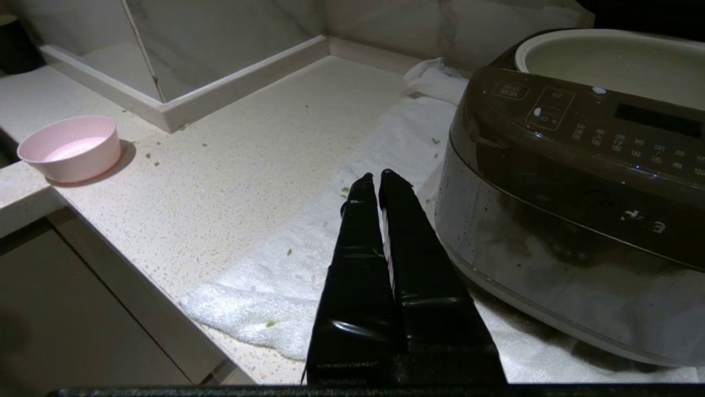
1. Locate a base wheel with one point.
No base wheel in this image
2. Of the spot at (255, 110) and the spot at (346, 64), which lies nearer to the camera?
The spot at (255, 110)
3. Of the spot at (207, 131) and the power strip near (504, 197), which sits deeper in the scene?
No power strip visible
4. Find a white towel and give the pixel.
(309, 275)
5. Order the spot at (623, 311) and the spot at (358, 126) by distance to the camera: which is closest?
The spot at (623, 311)
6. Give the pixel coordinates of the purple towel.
Not in the image
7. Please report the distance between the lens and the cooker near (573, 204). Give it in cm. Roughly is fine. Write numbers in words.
Twenty centimetres
